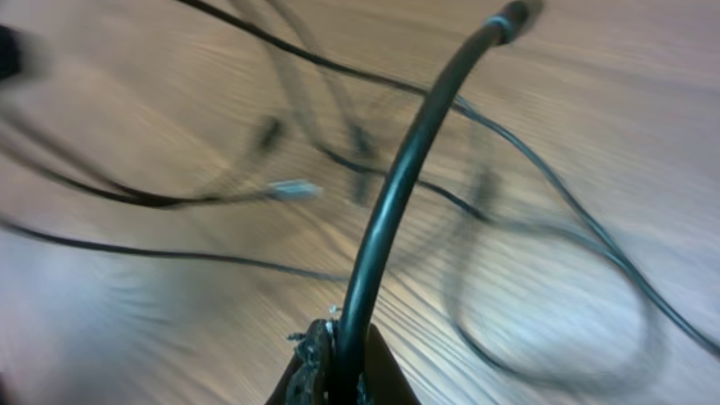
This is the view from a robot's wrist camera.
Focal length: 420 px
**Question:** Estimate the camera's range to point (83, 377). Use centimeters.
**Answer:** It's 42.9 centimeters away.

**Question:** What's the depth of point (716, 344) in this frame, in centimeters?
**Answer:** I'd estimate 23.0 centimeters.

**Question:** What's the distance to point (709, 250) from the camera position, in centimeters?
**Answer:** Its depth is about 24.4 centimeters.

